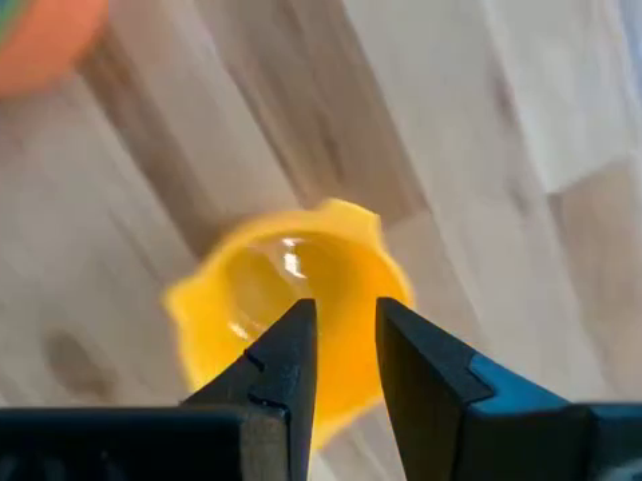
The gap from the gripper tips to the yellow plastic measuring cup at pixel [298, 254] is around 5.8 cm.
